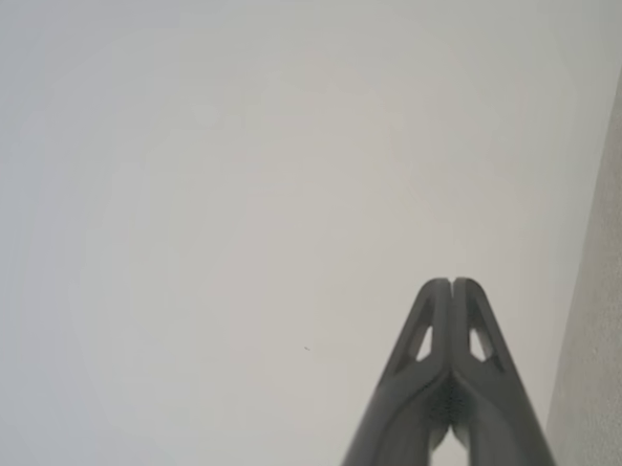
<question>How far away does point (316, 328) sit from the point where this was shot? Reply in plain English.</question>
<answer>Roughly 714 mm from the viewpoint.</answer>
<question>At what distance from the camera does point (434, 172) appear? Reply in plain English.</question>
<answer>I'd say 583 mm.</answer>
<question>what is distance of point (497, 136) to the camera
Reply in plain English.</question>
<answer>Somewhere near 550 mm.</answer>
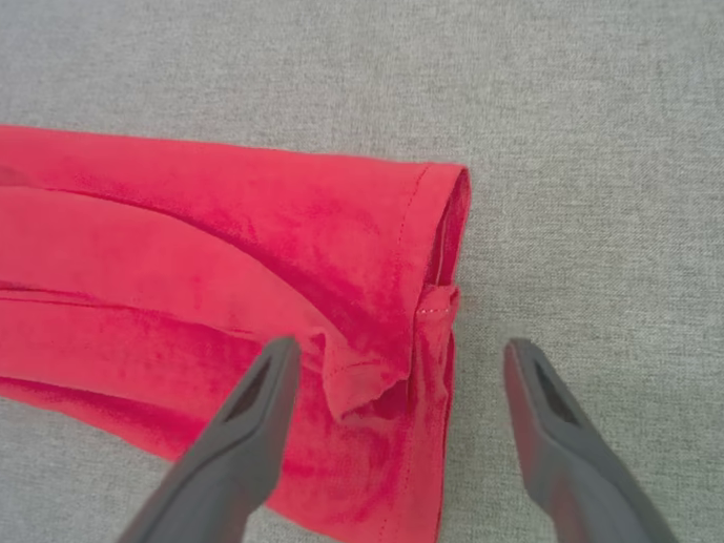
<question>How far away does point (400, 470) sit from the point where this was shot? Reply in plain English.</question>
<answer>Roughly 164 mm from the viewpoint.</answer>
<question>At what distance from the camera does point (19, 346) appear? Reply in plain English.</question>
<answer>I'd say 204 mm.</answer>
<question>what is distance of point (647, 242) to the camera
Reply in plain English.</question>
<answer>Somewhere near 174 mm.</answer>
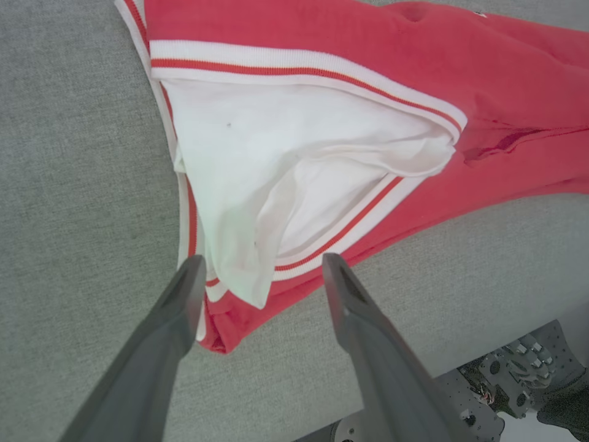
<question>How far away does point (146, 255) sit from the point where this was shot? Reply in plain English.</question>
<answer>Roughly 163 mm from the viewpoint.</answer>
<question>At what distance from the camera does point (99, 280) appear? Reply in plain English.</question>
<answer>I'd say 157 mm.</answer>
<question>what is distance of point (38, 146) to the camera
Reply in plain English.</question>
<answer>Somewhere near 142 mm.</answer>
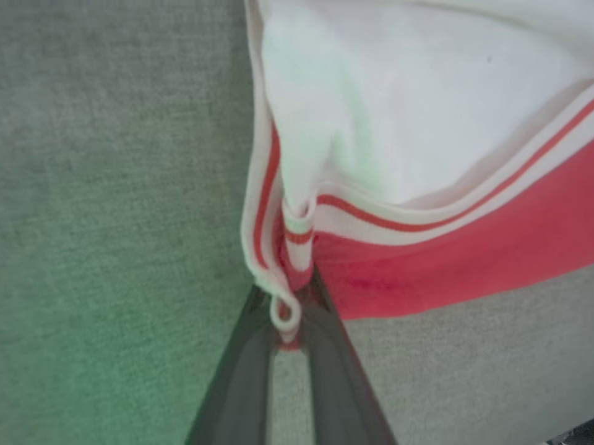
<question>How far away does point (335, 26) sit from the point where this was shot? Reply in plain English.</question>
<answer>Roughly 76 mm from the viewpoint.</answer>
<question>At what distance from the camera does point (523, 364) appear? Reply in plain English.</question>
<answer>I'd say 144 mm.</answer>
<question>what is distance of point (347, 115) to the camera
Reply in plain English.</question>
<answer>Somewhere near 84 mm.</answer>
